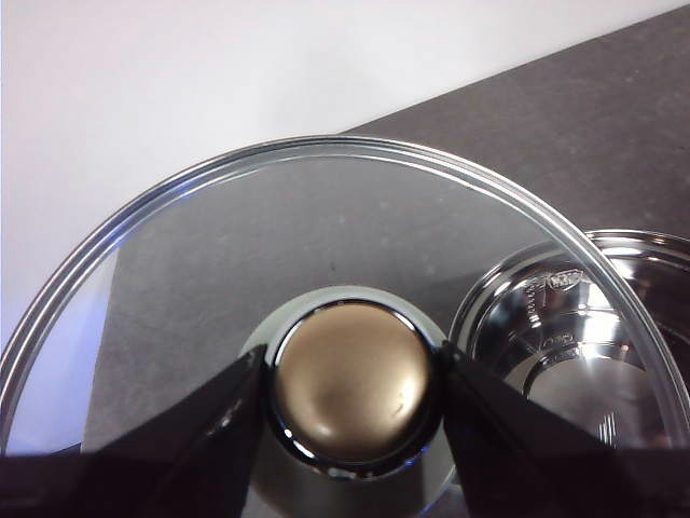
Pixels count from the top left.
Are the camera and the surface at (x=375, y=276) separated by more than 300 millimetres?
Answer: Yes.
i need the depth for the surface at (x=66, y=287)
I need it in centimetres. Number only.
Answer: 17.1
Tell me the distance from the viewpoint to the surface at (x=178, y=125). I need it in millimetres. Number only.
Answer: 757
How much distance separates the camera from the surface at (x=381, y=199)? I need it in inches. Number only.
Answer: 25.3
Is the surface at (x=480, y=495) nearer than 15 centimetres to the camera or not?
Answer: Yes.
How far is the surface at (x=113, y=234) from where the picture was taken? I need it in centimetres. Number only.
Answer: 17.6
